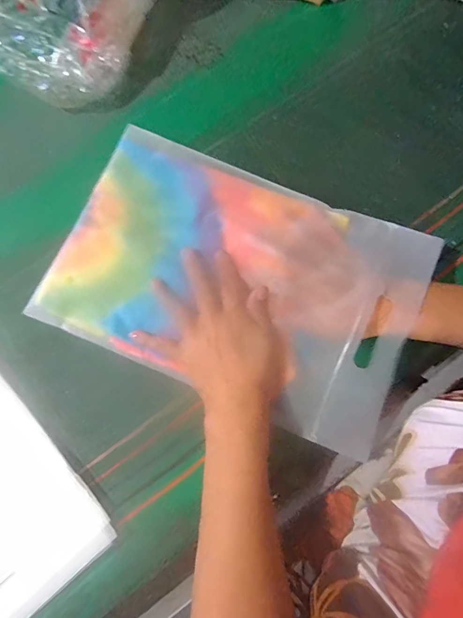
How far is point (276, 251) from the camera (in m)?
0.35
